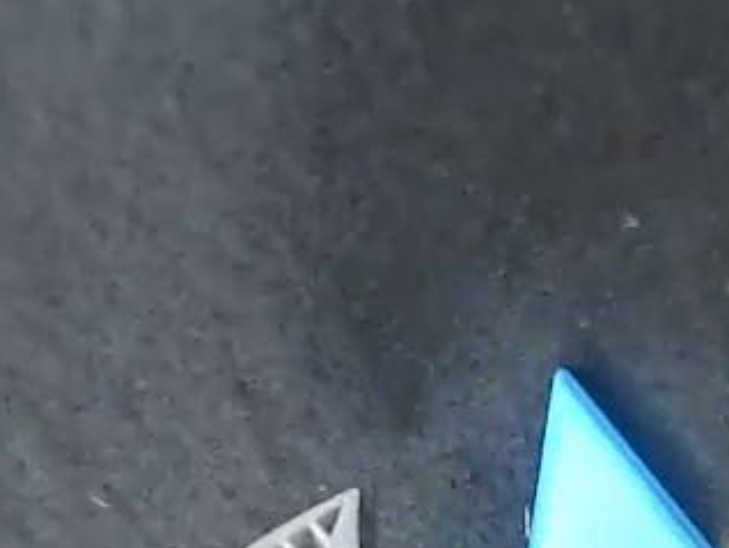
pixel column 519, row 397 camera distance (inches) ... 4.9
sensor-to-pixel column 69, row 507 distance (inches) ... 5.4
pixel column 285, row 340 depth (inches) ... 5.0
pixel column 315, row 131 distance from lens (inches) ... 4.7
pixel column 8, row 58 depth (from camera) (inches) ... 4.7
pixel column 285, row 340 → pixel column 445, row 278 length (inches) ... 0.8
